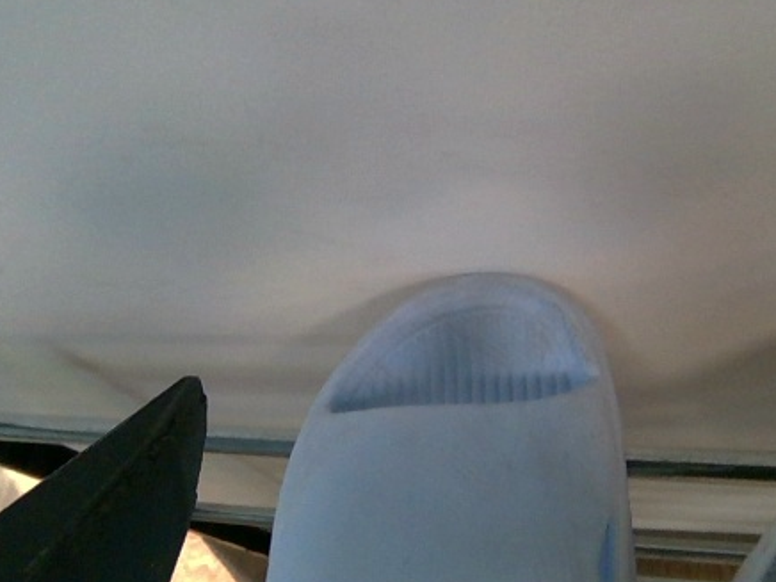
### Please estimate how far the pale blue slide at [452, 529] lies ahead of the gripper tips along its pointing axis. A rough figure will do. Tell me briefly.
Looks like 1 inch.

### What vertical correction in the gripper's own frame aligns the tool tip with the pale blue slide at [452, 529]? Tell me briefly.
Move the gripper 0.060 m down.

